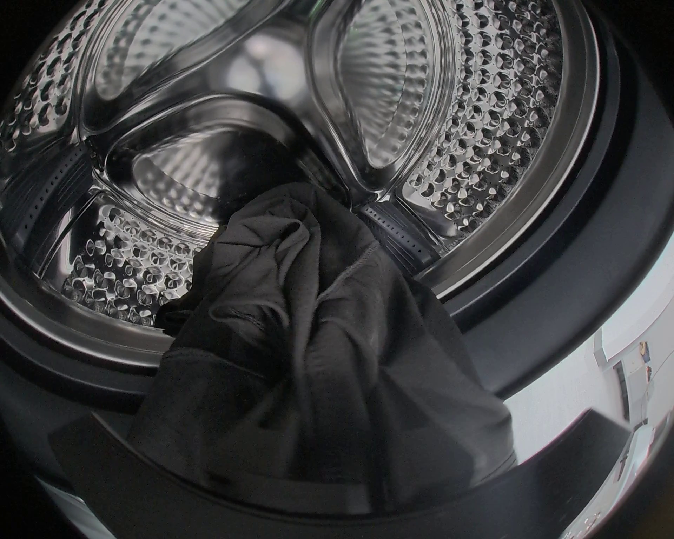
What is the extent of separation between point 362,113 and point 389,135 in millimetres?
66

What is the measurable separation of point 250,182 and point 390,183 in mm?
225

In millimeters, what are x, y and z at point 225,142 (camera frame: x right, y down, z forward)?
(-136, -156, 175)

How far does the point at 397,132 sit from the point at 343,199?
140 mm

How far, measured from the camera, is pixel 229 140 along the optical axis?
17.5 centimetres

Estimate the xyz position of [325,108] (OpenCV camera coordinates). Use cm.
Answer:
(-1.3, -18.6, 16.8)

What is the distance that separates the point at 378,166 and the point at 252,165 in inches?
7.55

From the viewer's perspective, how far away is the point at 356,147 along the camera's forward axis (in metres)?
0.228

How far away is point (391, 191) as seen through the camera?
297 millimetres

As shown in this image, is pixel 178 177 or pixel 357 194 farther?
pixel 357 194

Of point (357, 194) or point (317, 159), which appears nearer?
point (317, 159)

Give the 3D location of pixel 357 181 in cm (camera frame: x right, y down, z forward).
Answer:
(3.3, -13.8, 26.8)

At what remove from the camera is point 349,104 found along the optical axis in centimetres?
17.4

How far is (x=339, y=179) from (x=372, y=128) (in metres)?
0.090

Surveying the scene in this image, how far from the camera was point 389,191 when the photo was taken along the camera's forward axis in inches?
11.67

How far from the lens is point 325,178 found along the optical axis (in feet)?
0.843

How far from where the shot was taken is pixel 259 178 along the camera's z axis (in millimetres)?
231

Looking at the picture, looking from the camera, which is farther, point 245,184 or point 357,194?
point 357,194

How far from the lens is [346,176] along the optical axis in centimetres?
25.8

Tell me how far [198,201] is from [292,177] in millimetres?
145

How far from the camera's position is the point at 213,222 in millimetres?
250
